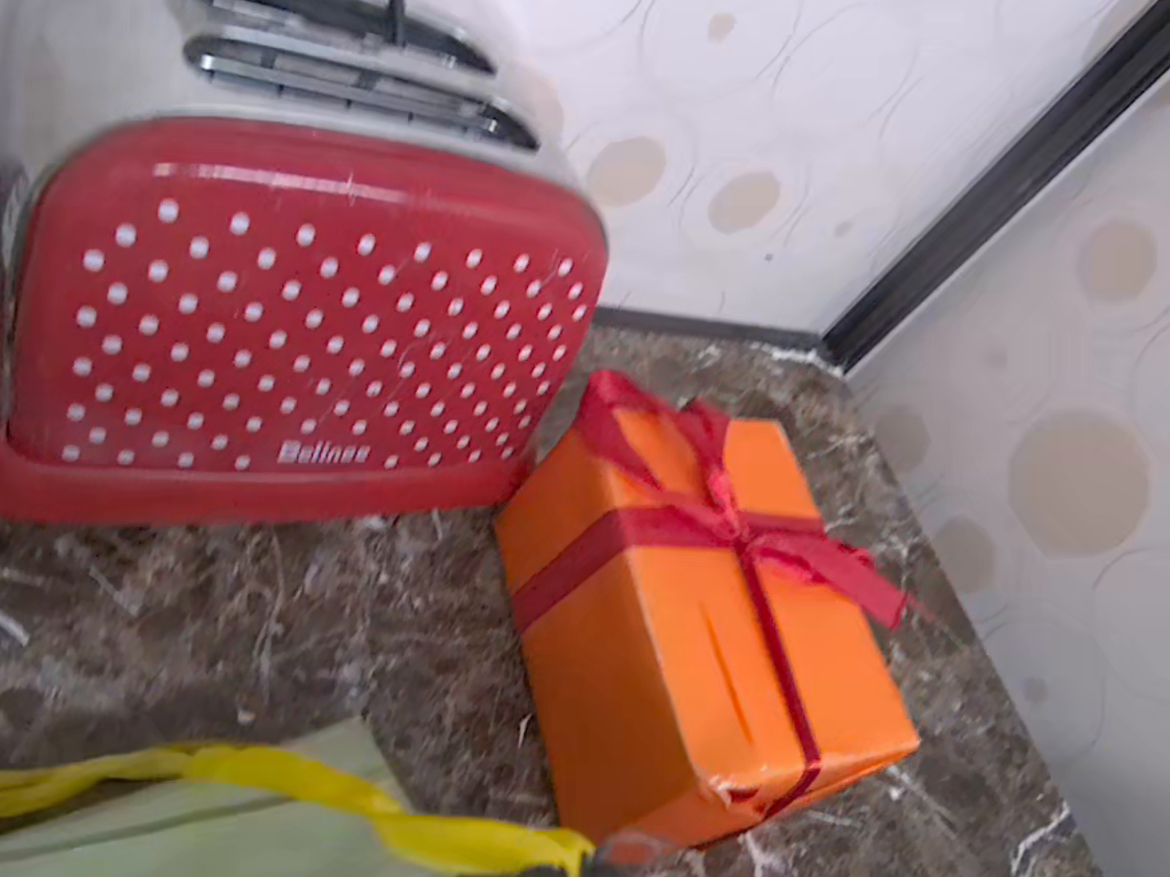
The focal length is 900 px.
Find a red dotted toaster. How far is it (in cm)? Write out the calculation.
Position in the image: (280, 328)
Endpoints: (7, 216), (599, 290)
Size in the image = sqrt((599 - 7)**2 + (290 - 216)**2) = 597 px
True size ~ 23.8 cm
Depth = focal length * true size / size in the image = 900 * 23.8 / 597 = 35.9 cm
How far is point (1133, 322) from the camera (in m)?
0.66
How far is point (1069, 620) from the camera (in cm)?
69.0
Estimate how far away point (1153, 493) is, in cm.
64.5
